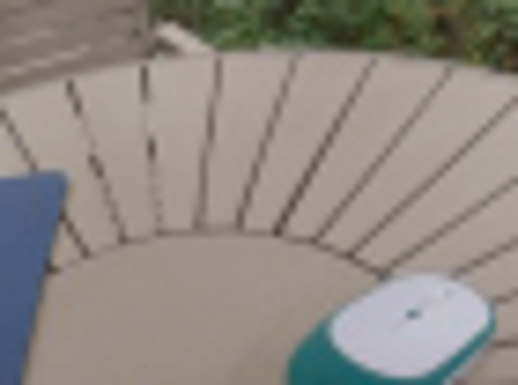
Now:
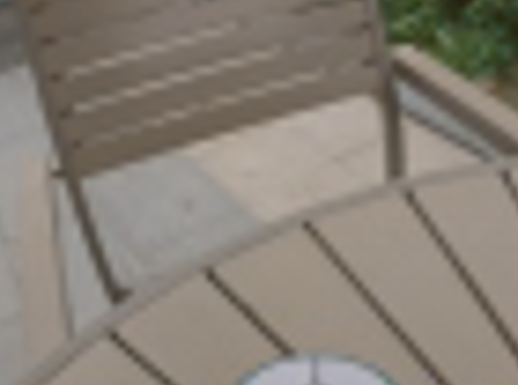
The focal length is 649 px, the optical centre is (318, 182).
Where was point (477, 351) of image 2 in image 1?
[66, 156]
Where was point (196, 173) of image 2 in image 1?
hidden
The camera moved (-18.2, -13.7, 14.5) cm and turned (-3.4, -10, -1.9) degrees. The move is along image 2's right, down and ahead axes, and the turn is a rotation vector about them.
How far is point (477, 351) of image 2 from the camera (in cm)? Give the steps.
In image 1: (66, 156)
Lens distortion: too large to triangulate
Depth by eye: about 32.0 cm
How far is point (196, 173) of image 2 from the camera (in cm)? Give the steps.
In image 1: hidden, so can't triangulate
Depth by eye: about 179.4 cm
